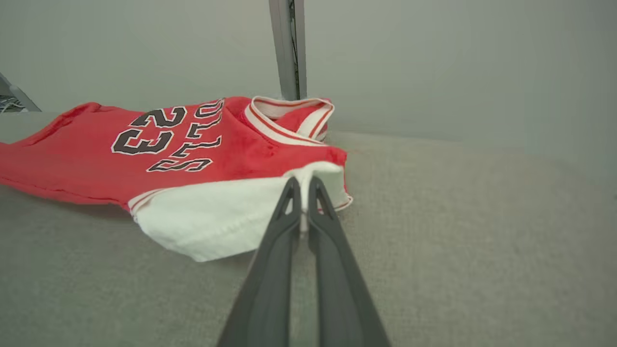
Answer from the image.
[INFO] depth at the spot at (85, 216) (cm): 22.5
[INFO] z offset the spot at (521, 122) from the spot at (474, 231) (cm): 27.2
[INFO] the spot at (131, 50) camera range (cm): 54.0
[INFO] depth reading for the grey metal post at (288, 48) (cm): 48.1
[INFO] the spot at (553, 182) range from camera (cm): 26.5
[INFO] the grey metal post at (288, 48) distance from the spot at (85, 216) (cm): 43.0
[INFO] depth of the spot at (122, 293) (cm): 17.8
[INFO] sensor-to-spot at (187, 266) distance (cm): 19.3
